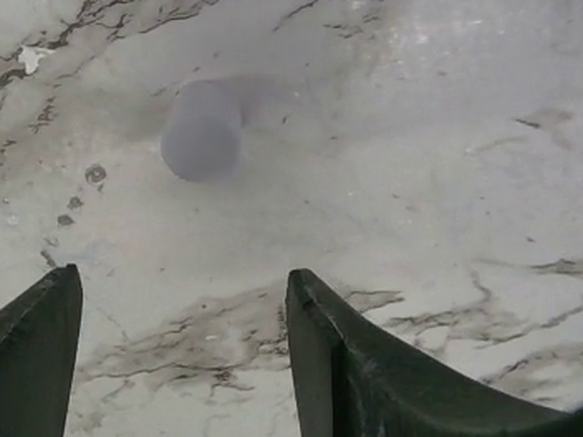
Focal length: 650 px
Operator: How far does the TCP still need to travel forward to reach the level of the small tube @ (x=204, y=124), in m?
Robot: 0.04 m
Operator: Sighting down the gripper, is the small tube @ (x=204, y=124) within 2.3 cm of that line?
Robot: yep
